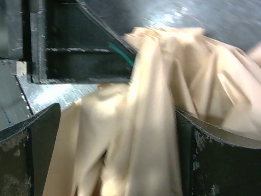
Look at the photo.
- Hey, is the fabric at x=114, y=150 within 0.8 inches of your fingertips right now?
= No
